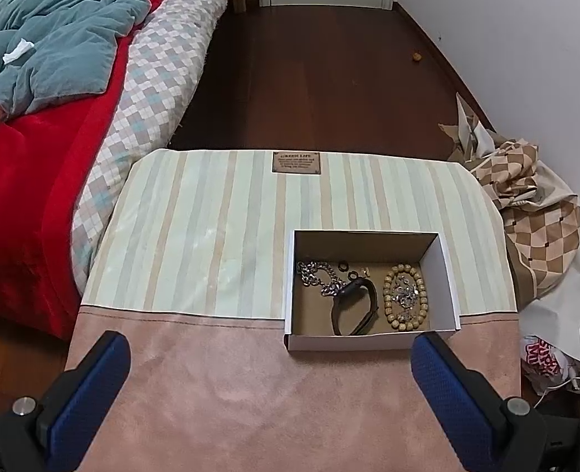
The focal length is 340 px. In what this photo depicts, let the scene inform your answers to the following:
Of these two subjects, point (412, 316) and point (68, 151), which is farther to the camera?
point (68, 151)

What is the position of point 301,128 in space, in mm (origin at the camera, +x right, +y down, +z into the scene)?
(48, -412, 1266)

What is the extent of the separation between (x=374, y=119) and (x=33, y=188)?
1.219 m

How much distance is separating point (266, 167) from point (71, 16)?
80.4 cm

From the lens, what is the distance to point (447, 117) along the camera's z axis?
1.336 meters

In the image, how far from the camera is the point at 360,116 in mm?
1315

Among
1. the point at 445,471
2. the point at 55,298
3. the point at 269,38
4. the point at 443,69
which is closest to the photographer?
the point at 445,471

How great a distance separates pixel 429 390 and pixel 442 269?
29.8 centimetres

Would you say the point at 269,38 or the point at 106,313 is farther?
the point at 269,38

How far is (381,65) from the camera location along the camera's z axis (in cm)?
154.6

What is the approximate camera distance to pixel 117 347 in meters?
0.098

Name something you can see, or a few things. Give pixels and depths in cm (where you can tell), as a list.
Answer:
- black band [355,309]
- silver chain [316,276]
- open white box [372,343]: 34.5 cm
- wooden bead bracelet [404,301]
- bench [266,418]: 33.8 cm

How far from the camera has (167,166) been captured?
52.9 cm

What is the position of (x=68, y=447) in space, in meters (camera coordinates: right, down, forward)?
(-0.055, 0.054, 0.061)

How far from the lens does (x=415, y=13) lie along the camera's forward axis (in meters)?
1.721

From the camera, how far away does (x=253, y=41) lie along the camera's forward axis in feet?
5.518

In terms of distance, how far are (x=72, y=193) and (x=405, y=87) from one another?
147.2 cm

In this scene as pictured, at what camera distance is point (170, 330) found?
1.280ft
